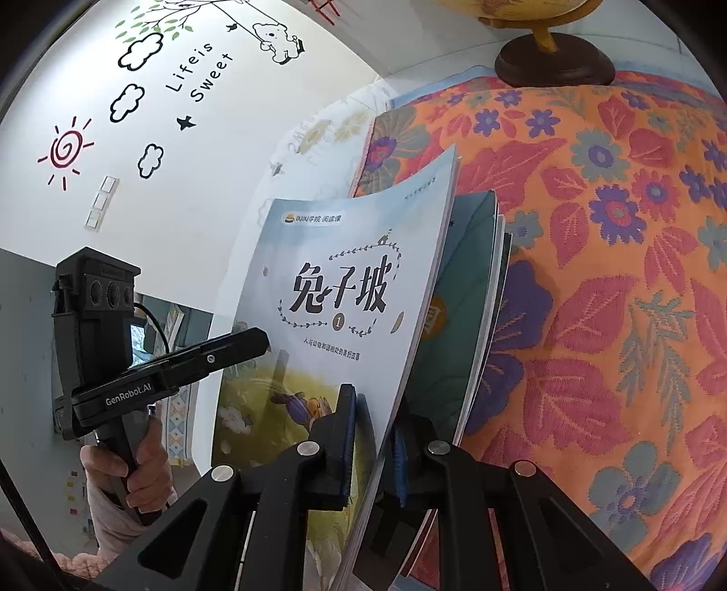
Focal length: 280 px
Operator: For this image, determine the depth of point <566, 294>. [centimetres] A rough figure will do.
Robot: About 12 centimetres
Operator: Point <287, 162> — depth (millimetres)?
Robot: About 458 millimetres
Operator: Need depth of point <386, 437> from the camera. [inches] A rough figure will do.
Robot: About 4 inches
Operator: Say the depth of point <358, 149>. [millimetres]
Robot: About 305 millimetres
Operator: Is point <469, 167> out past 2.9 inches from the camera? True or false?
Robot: True
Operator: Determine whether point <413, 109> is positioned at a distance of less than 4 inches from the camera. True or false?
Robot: False
